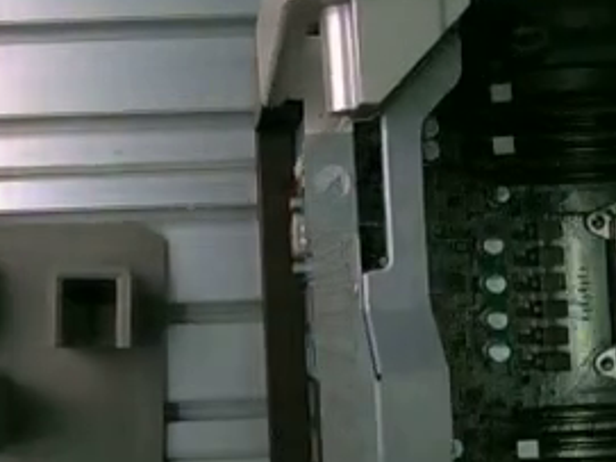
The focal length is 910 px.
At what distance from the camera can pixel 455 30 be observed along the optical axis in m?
0.23

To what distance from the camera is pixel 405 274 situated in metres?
0.22

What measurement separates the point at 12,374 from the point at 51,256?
0.165 feet

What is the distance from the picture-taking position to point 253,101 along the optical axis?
1.243 feet

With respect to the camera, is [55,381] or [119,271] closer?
[119,271]

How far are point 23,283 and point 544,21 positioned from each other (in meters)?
0.22

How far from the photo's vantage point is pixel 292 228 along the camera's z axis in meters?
0.35

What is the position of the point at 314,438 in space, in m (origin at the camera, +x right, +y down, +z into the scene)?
(0.002, 0.077, 0.333)

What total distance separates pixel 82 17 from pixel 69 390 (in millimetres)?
155

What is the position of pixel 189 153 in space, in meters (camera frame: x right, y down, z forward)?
(-0.049, -0.032, 0.375)

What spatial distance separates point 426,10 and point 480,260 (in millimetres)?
165

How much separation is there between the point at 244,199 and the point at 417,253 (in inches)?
6.42

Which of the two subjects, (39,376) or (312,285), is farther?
(39,376)

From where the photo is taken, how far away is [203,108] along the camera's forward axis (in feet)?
1.24

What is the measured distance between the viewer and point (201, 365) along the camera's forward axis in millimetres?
367

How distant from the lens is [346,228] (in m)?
0.22

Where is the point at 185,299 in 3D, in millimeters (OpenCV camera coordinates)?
(-51, 28, 369)

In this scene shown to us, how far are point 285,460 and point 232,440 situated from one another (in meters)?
0.03

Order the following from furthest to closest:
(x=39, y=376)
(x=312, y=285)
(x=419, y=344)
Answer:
(x=39, y=376) > (x=312, y=285) > (x=419, y=344)

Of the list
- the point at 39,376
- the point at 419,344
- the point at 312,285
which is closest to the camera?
the point at 419,344

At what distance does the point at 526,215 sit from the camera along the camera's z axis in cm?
36.5

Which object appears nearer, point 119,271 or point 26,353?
point 119,271

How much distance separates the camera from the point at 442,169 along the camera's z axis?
1.192 ft
